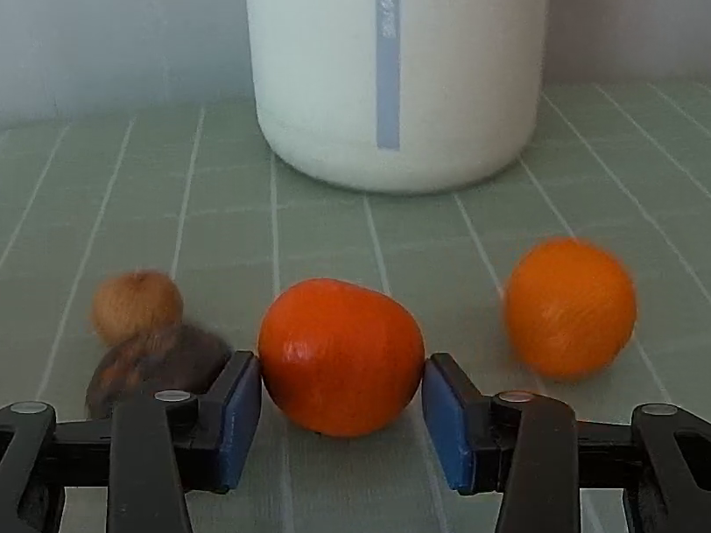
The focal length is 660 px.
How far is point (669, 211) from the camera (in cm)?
24.5
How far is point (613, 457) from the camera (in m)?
0.090
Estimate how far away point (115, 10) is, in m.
0.338
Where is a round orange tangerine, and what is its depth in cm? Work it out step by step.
Location: (341, 355)
Edges: (317, 433), (360, 286)
Size in the image = √((360 - 317)² + (433 - 286)²) = 153 px
True size ≈ 3.3 cm
Depth = focal length × true size / size in the image = 660 × 3.3 / 153 = 14.2 cm
